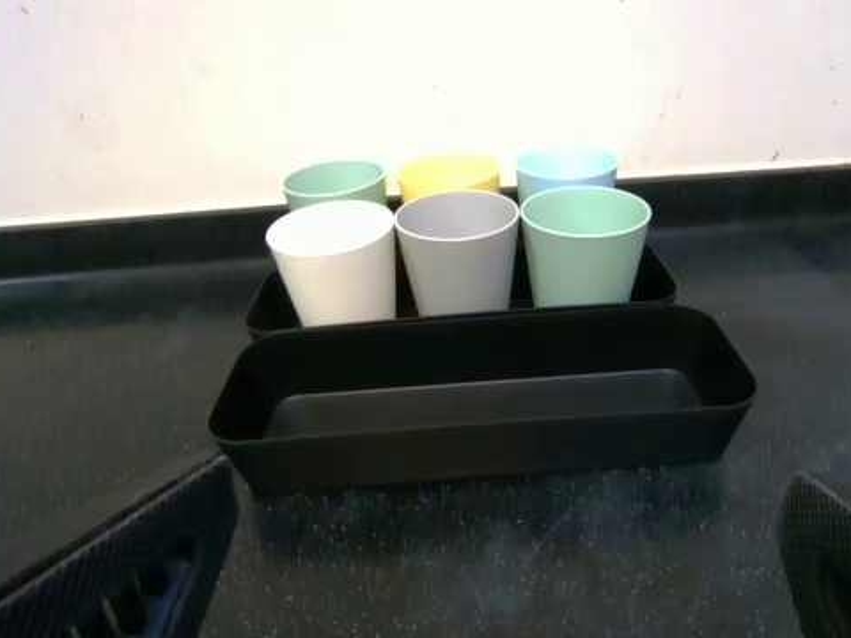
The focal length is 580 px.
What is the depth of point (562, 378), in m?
0.34
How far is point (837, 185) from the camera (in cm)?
48.2
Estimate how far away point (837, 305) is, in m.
0.40
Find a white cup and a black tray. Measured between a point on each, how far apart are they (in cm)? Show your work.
White cup: pixel (341, 282), depth ~ 32.4 cm
Black tray: pixel (369, 404), depth ~ 33.2 cm
Offset across the image ~ 7.2 cm
Depth offset = 33.2 - 32.4 = 0.8 cm
Total distance = sqrt(offset across the image**2 + depth offset**2) = sqrt(7.2**2 + 0.8**2) = 7.2 cm
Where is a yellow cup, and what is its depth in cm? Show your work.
Position in the image: (440, 174)
Edge pixels: (399, 181), (499, 170)
Apparent span = sqrt((499 - 399)**2 + (181 - 170)**2) = 101 px
Actual span ~ 7.3 cm
Distance = focal length * actual span / apparent span = 580 * 7.3 / 101 = 41.9 cm
